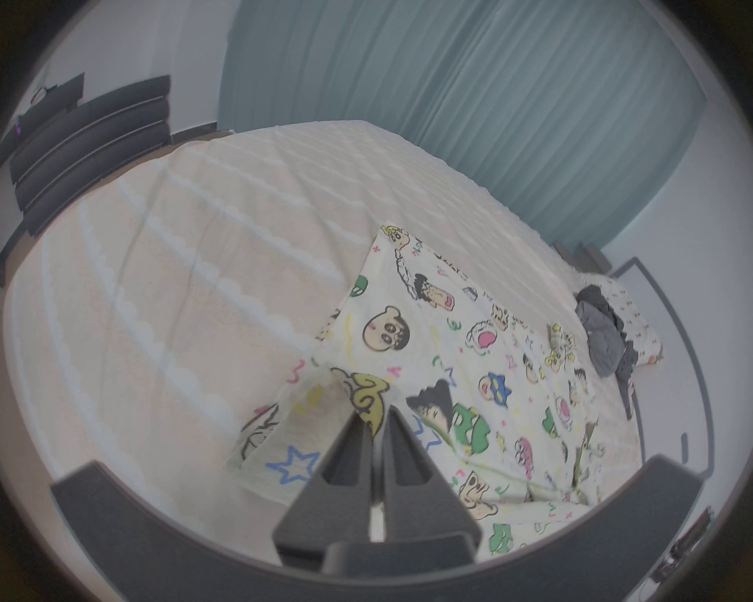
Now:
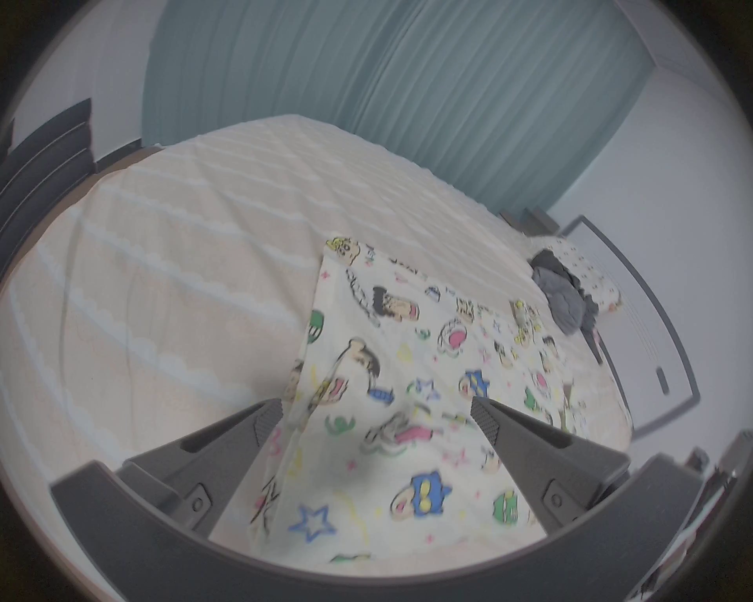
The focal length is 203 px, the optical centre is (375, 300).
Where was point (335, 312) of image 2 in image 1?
[378, 281]
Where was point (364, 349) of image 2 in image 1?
[398, 317]
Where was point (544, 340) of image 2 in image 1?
[575, 371]
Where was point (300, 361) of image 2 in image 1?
[338, 310]
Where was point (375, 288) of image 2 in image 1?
[417, 275]
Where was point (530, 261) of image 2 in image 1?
[576, 295]
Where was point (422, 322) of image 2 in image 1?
[455, 314]
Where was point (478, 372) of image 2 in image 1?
[501, 377]
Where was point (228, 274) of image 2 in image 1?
[292, 234]
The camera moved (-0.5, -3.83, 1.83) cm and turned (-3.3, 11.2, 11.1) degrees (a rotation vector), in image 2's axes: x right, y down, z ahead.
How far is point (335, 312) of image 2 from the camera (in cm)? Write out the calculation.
Same point in image 1: (378, 281)
Lens distortion: small
With the camera's turn undone = (378, 281) rotated by (3.3, -11.2, -11.1) degrees = (333, 272)
Disparity in y = 272 − 312 = -40 px
Pixels from centre = 272 − 300 = -28 px
Depth = (focal length × move down − pixels from centre × move ahead) ÷ disparity = (203 × (-3.83) − (-28) × 1.83) ÷ (-40) = (-777.49 − (-51.24)) ÷ (-40) = -726.25 ÷ (-40) = 18.2 cm
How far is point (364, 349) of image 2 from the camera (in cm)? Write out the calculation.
Same point in image 1: (398, 317)
Lens distortion: small
With the camera's turn undone = (398, 317) rotated by (3.3, -11.2, -11.1) degrees = (360, 304)
Disparity in y = 304 − 349 = -45 px
Pixels from centre = 304 − 300 = 4 px
Depth = (focal length × move down − pixels from centre × move ahead) ÷ disparity = (203 × (-3.83) − 4 × 1.83) ÷ (-45) = (-777.49 − 7.32) ÷ (-45) = -784.81 ÷ (-45) = 17.4 cm
